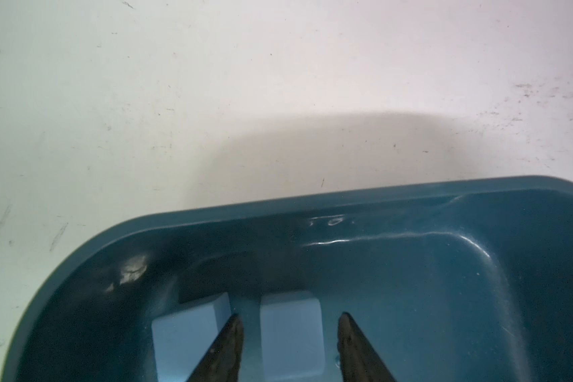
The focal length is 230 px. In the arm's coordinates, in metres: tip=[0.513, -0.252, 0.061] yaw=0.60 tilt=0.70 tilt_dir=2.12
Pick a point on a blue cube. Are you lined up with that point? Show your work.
Blue cube: at (292, 341)
Going straight down, the gripper lands at: (290, 315)
Offset right in the image ≈ 0.001 m
Offset up in the image ≈ -0.011 m
Image right, in the arm's axes = (cos(yaw), sin(yaw)) = (cos(0.60), sin(0.60)) = (0.825, 0.565)
Image up, in the arm's axes = (-sin(yaw), cos(yaw)) = (-0.565, 0.825)
Move = offset right × image right + offset up × image up = 0.001 × (0.825, 0.565) + (-0.011) × (-0.565, 0.825) = (0.007, -0.009) m
Target = tip + move = (0.513, -0.252) + (0.007, -0.009) = (0.520, -0.261) m
Length of the move = √(0.007² + (-0.009)²) = 0.011 m
Lined up (within 0.02 m)? 0.011 < 0.02, so yes
